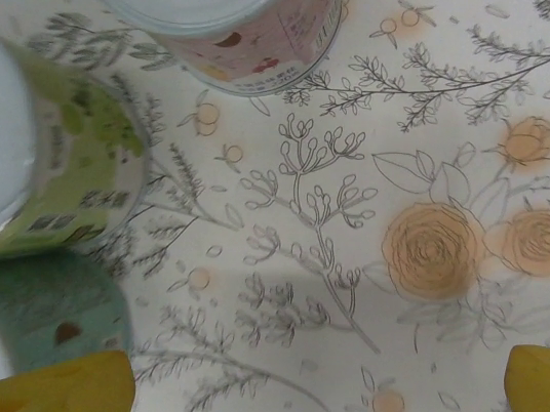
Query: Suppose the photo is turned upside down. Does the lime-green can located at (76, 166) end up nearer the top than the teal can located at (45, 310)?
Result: no
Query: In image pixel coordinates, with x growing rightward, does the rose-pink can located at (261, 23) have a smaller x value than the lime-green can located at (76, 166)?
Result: no
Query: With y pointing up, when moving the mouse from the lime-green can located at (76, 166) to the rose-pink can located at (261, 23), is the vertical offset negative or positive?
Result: positive
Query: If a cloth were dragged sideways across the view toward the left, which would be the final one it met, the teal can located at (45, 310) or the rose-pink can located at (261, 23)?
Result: the teal can
